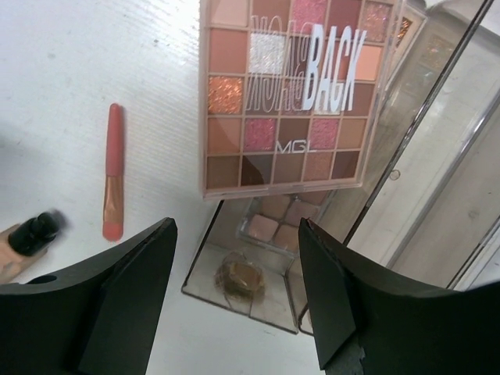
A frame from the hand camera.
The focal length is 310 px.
Who is nearer to the camera, the beige foundation bottle at (25, 241) or the multicolour eyeshadow palette at (294, 69)? Reply in plain English.
=> The nearer to the camera, of the beige foundation bottle at (25, 241) and the multicolour eyeshadow palette at (294, 69), is the multicolour eyeshadow palette.
Edge to edge, how wide is the black cap at (39, 230), in meters? No need to be exact. Reply in plain English.
=> The width of the black cap at (39, 230) is 0.02 m.
i need the depth for the black cap at (39, 230)
Give it in meters. No need to be exact. Reply in plain English.
=> The depth of the black cap at (39, 230) is 0.22 m.
How far is the multicolour eyeshadow palette at (294, 69) located from the black cap at (39, 230), in meters? No need to be exact. Reply in plain English.
=> The multicolour eyeshadow palette at (294, 69) and the black cap at (39, 230) are 0.20 m apart.
